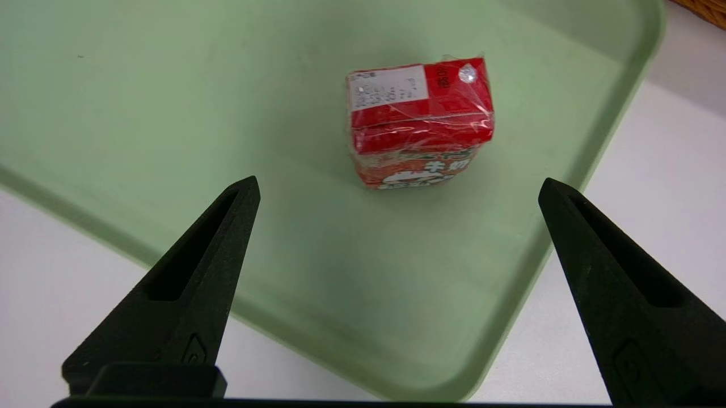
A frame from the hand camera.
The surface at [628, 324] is 13 centimeters above the table.
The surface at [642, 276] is 13 centimeters above the table.
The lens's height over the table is 21 centimeters.
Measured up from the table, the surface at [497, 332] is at 0 centimeters.
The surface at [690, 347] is 14 centimeters above the table.
